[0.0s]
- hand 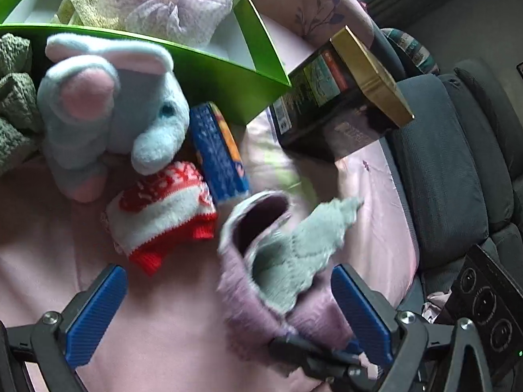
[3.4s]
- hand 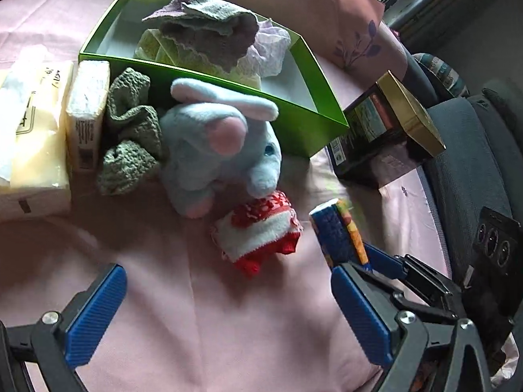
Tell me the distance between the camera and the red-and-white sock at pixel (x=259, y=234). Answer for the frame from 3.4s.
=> 18.0 centimetres
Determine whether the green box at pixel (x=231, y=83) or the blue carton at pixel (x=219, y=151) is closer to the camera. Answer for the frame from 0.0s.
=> the blue carton
